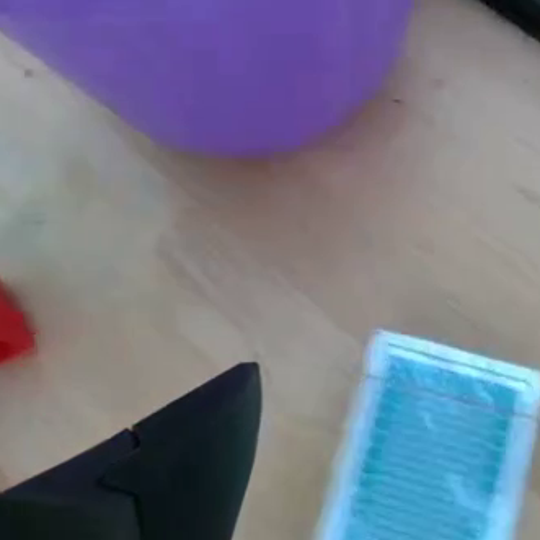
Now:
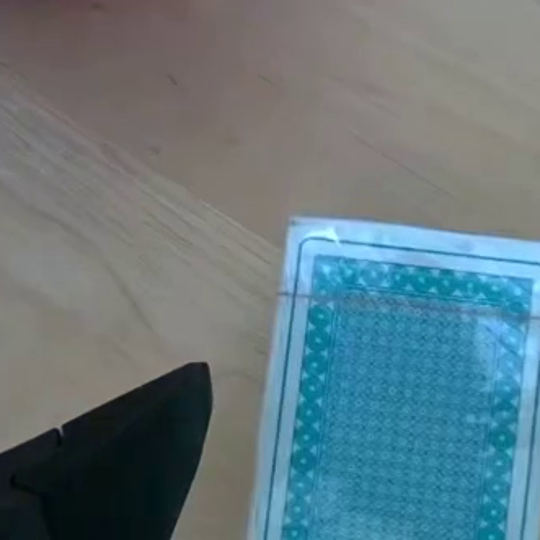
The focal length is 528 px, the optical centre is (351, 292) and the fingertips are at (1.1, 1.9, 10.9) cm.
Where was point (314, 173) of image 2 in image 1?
[390, 299]
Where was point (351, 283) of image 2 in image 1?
[409, 375]
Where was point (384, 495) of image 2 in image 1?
[407, 521]
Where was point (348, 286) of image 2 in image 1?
[407, 377]
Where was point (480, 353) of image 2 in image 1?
[482, 432]
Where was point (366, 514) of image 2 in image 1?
[393, 532]
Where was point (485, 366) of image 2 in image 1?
[484, 441]
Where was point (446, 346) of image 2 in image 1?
[461, 424]
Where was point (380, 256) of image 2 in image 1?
[429, 361]
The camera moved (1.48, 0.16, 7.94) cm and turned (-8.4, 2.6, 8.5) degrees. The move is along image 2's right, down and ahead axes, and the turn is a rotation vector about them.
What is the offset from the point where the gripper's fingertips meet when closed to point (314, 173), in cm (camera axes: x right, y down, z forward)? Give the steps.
In image 1: (390, 299)
Lens distortion: small
Without the rotation = (390, 299) rotated by (8.4, -2.6, -8.5) degrees = (361, 217)
Disparity in x = 361 - 314 = 47 px
Pixels from centre = 361 - 351 = 10 px
Depth = (focal length * move right - pixels from centre * move ahead) / disparity = (528 * 1.48 - 10 * 7.94) / 47 = (781.44 - 79.4) / 47 = 702.04 / 47 = 14.9 cm
Right of the camera = (x - centre x) * depth / focal length = (314 - 351) * 14.9 / 528 = -1.0 cm
Down from the camera = (y - centre y) * depth / focal length = (173 - 292) * 14.9 / 528 = -3.4 cm
From the fingertips = (right, down, depth) - fingertips = (-1.0, -3.4, 14.9) - (1.1, 1.9, 10.9) = (-2.1, -5.3, 4.0) cm
Would the fingertips close on that exact spot? no
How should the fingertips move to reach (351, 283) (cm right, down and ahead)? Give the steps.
In image 1: (409, 375)
Lens distortion: small
Without the rotation = (409, 375) rotated by (8.4, -2.6, -8.5) degrees = (390, 289)
Disparity in x = 390 - 351 = 39 px
Pixels from centre = 390 - 351 = 39 px
Depth = (focal length * move right - pixels from centre * move ahead) / disparity = (528 * 1.48 - 39 * 7.94) / 39 = (781.44 - 309.66) / 39 = 471.78 / 39 = 12.1 cm
Right of the camera = (x - centre x) * depth / focal length = (351 - 351) * 12.1 / 528 = 0.0 cm
Down from the camera = (y - centre y) * depth / focal length = (283 - 292) * 12.1 / 528 = -0.2 cm
From the fingertips = (right, down, depth) - fingertips = (0.0, -0.2, 12.1) - (1.1, 1.9, 10.9) = (-1.1, -2.1, 1.2) cm
Would the fingertips close on that exact spot? no
